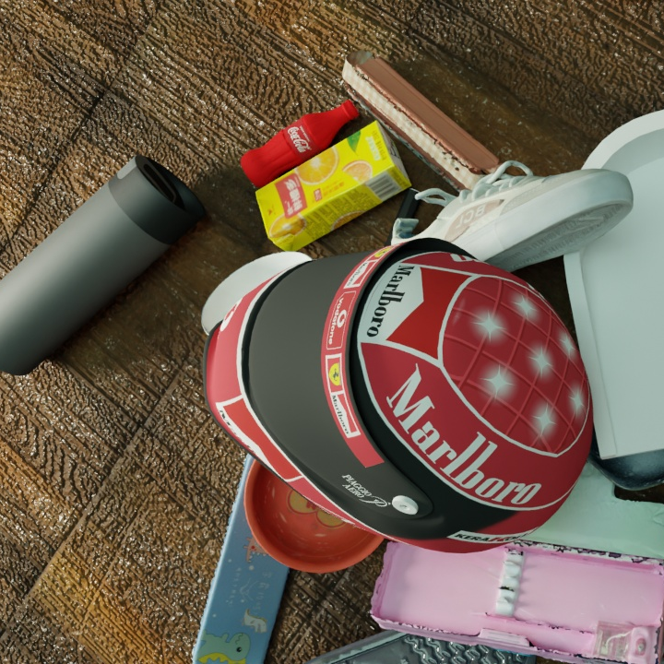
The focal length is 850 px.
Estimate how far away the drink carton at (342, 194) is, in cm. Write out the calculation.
Endpoints: (264, 226), (397, 151)
True size ≈ 14.0 cm
Size in the image = √((397 - 264)² + (226 - 151)²) = 153 px
Depth = focal length · true size / size in the image = 850 · 14.0 / 153 = 77.8 cm
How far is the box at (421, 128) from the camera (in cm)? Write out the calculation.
Endpoints: (345, 61), (481, 177)
True size ≈ 16.2 cm
Size in the image = √((481 - 345)² + (177 - 61)²) = 179 px
Depth = focal length · true size / size in the image = 850 · 16.2 / 179 = 76.9 cm
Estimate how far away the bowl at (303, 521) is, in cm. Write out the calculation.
Endpoints: (245, 476), (372, 552)
True size ≈ 12.9 cm
Size in the image = √((372 - 245)² + (552 - 476)²) = 148 px
Depth = focal length · true size / size in the image = 850 · 12.9 / 148 = 74.1 cm
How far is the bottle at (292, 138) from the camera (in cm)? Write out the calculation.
Endpoints: (245, 175), (354, 106)
True size ≈ 12.1 cm
Size in the image = √((354 - 245)² + (175 - 106)²) = 129 px
Depth = focal length · true size / size in the image = 850 · 12.1 / 129 = 79.7 cm
